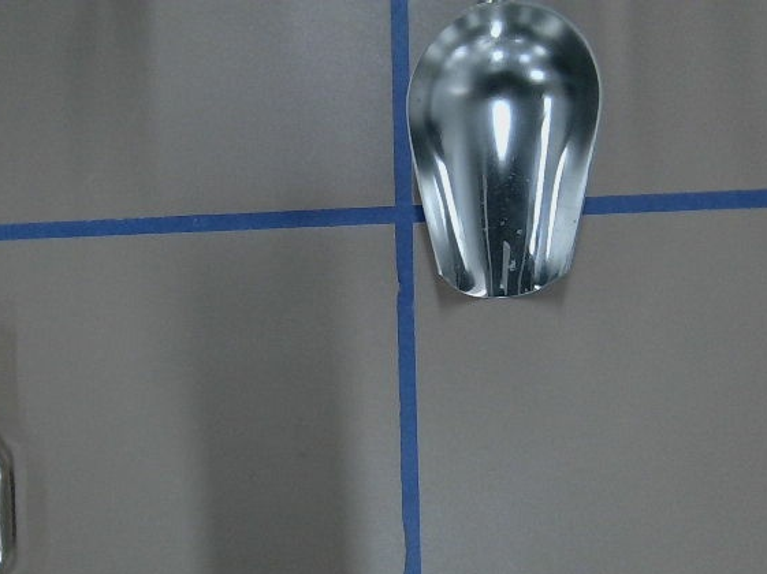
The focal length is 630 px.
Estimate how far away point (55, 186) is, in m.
0.385
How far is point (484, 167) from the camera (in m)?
0.319
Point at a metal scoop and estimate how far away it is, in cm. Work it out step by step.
Location: (503, 92)
Edge pixels: (413, 149), (592, 149)
Span in the image = 592 - 413 = 179 px
True span ≈ 9.0 cm
Depth = focal length × true span / span in the image = 630 × 9.0 / 179 = 31.7 cm
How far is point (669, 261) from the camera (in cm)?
35.0
